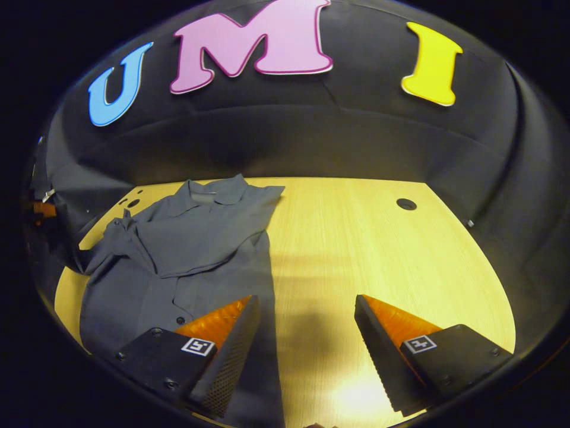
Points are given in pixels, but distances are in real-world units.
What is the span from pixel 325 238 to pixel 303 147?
26.7 cm

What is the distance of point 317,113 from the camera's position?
36.0cm

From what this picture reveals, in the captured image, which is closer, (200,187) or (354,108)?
(354,108)

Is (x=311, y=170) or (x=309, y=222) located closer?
(x=309, y=222)

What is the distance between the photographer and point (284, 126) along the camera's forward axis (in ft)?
1.306

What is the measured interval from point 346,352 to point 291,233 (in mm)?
253

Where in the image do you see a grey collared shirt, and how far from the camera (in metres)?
[185,249], 0.310 metres

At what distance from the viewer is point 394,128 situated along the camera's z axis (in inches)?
14.11

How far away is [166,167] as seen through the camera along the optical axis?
52.8cm

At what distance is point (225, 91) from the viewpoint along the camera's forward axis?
1.043 ft

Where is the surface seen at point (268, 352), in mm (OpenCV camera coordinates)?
(-26, 189, 172)

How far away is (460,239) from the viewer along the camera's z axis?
28.0 cm

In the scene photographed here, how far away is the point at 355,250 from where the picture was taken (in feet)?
1.007

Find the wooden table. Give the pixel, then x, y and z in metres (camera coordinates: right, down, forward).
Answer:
(376, 256), at (0.154, 0.082, 0.288)

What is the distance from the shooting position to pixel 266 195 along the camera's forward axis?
41.9 cm

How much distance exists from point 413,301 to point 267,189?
1.260ft

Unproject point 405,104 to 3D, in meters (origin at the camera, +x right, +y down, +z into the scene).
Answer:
(0.261, -0.287, 0.296)

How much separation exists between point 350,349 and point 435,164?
578mm

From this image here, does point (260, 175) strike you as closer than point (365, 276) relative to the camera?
No
